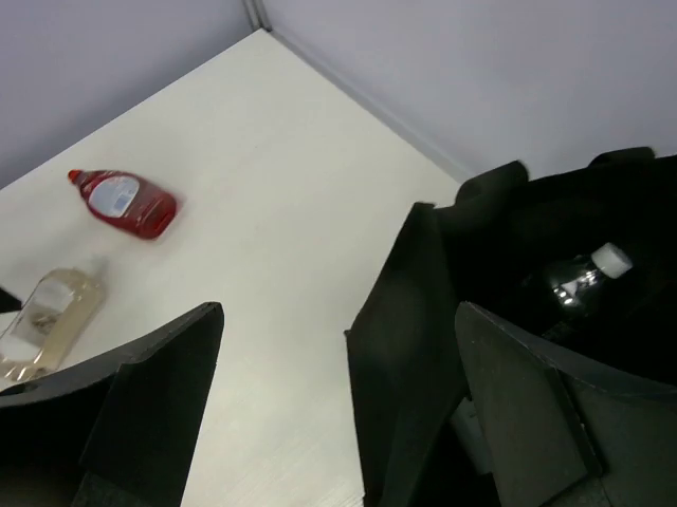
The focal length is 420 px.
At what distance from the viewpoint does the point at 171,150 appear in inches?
28.58

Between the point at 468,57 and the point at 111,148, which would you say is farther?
the point at 111,148

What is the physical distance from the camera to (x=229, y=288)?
1.940 ft

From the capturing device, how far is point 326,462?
476mm

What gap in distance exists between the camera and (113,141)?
0.757 m

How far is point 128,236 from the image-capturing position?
656 mm

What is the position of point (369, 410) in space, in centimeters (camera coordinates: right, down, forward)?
(3.0, 16.9, 45.9)

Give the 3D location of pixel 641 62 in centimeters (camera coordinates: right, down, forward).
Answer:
(25.2, -16.5, 34.6)

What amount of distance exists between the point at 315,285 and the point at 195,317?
0.450 metres

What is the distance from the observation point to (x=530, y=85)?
1.471 feet

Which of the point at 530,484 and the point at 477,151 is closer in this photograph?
the point at 530,484

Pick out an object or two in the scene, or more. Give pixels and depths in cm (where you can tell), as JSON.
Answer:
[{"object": "bag", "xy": [497, 317], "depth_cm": 12.3}, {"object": "white cap", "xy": [611, 261]}]

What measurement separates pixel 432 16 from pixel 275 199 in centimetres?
33.0

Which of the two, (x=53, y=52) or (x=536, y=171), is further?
(x=53, y=52)

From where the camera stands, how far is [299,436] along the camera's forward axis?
491 mm

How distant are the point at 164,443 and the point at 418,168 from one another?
589 mm

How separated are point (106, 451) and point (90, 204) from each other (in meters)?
0.669

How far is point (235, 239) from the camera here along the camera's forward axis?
0.627 meters
